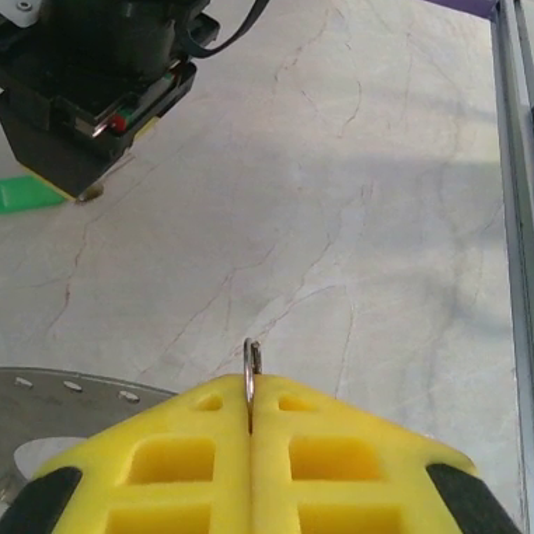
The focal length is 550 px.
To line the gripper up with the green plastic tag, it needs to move 134 mm left.
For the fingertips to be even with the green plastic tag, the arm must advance 207 mm.
